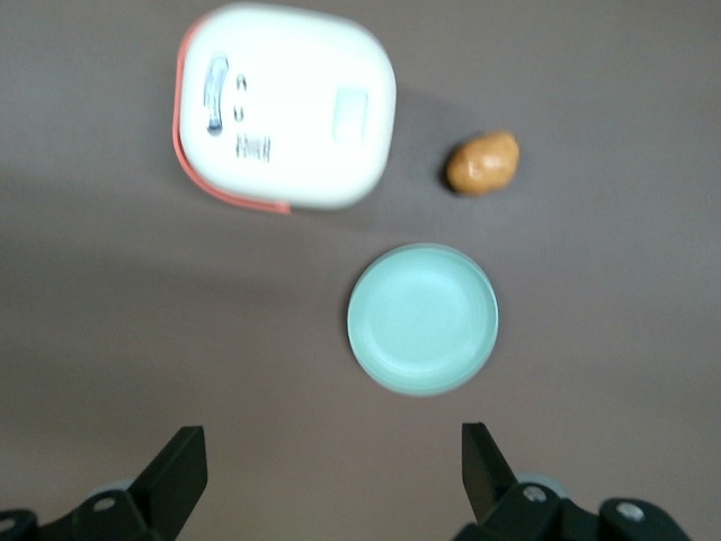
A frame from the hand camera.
Q1. Say the depth of pixel (443, 116).
[a] 18.7 centimeters [b] 55.0 centimeters [c] 26.8 centimeters [d] 38.4 centimeters
A1. [b] 55.0 centimeters

Q2. Identify whichever of pixel (329, 92) and pixel (421, 45) lies farther from the camera.
[a] pixel (421, 45) [b] pixel (329, 92)
A2. [a] pixel (421, 45)

Q3. Kindly provide the distance between pixel (329, 92) and pixel (263, 386).
[a] 22.9 centimeters [b] 39.9 centimeters
A3. [b] 39.9 centimeters

Q4. Looking at this photo, what's the depth of pixel (617, 70)?
[a] 54.8 centimeters [b] 35.5 centimeters
A4. [a] 54.8 centimeters

Q5. distance from camera to pixel (263, 386)?
[a] 59.4 centimeters [b] 32.0 centimeters
A5. [a] 59.4 centimeters

Q6. I want to know how far pixel (3, 177) is from pixel (443, 116).
[a] 36.2 centimeters [b] 55.9 centimeters
A6. [b] 55.9 centimeters

